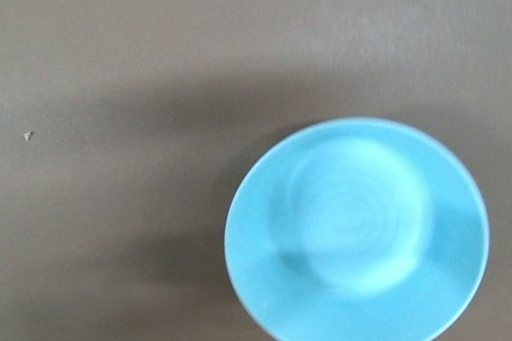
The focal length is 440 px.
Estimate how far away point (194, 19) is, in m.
0.232
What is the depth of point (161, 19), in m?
0.234
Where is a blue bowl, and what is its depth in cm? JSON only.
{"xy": [358, 229], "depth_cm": 24.9}
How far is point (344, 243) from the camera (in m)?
0.252
